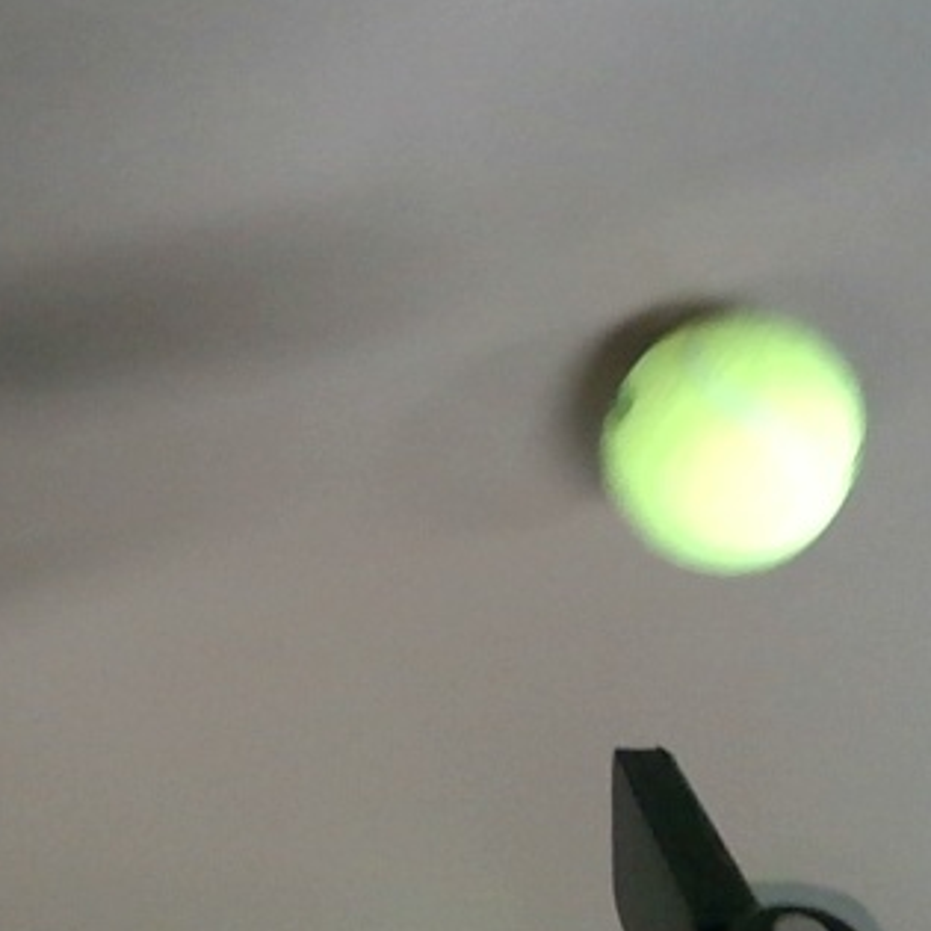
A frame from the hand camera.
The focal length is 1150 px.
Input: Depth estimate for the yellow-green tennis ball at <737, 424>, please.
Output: Somewhere near 29.3 cm.
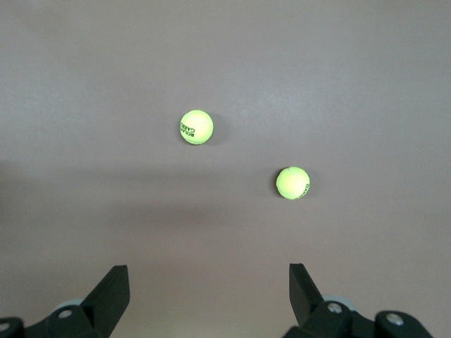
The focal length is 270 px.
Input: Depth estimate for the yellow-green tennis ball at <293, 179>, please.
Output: Somewhere near 54.5 cm.
